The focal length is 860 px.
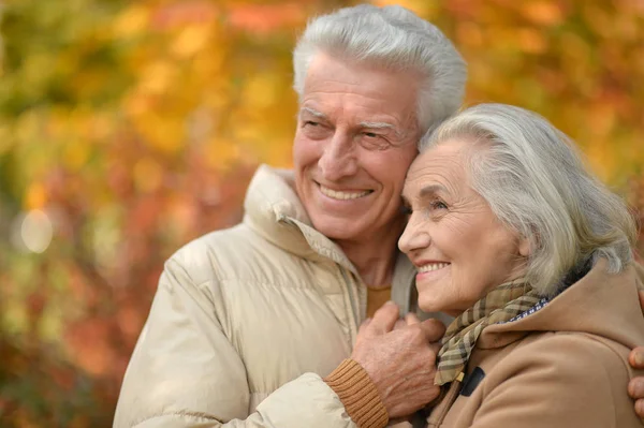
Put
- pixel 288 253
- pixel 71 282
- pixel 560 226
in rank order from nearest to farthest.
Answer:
pixel 560 226, pixel 288 253, pixel 71 282

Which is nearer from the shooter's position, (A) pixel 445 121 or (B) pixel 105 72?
(A) pixel 445 121

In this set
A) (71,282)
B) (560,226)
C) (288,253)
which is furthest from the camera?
(71,282)

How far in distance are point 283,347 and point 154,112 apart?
10.1 ft

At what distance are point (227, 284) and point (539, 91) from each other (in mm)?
2964

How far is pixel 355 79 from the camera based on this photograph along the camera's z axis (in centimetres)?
295

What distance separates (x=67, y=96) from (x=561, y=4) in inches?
142

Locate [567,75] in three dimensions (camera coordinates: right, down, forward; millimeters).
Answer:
(1436, -811, 5031)

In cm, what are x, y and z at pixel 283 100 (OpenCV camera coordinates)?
(-25, -74, 557)

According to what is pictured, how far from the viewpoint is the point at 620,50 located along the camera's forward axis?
493cm

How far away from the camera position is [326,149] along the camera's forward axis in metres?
2.99

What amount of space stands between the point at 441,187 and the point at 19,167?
16.1 feet

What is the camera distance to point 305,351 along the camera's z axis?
9.13ft

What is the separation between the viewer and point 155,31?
531 centimetres

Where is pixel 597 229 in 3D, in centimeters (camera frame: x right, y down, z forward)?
(84, 5, 262)

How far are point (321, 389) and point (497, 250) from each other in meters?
0.67

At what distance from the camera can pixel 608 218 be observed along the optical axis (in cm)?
264

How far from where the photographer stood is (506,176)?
256 centimetres

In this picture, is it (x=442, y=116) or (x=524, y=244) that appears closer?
(x=524, y=244)

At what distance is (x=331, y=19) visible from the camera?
120 inches

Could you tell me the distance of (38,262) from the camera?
5906 mm

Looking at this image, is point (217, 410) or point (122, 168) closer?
point (217, 410)

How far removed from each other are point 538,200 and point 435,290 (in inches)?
16.8
